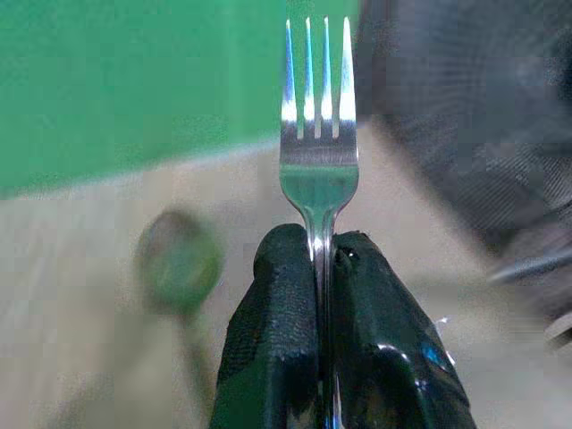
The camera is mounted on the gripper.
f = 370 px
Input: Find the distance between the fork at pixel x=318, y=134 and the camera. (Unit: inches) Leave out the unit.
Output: 4.5
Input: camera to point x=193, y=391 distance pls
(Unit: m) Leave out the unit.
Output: 0.167
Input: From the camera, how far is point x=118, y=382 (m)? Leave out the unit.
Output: 0.171
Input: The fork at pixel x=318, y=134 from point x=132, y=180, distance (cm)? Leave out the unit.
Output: 18.4
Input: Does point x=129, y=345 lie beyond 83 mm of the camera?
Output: yes
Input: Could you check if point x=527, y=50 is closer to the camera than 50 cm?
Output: yes
